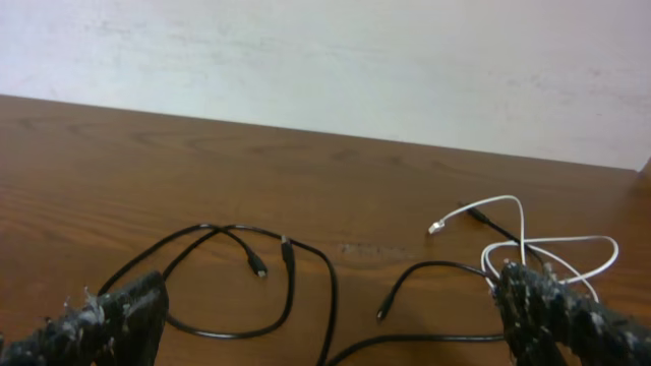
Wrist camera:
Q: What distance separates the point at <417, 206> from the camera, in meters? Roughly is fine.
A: The point at <417, 206> sits about 0.44 meters away.
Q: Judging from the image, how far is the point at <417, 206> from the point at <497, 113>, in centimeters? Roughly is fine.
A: 26 centimeters or so.
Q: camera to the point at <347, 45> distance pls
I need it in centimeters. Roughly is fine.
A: Its depth is about 53 centimeters.
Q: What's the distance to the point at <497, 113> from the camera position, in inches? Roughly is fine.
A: Approximately 22 inches.
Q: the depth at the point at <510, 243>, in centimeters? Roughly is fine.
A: Its depth is about 39 centimeters.
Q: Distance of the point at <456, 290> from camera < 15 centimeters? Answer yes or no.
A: no
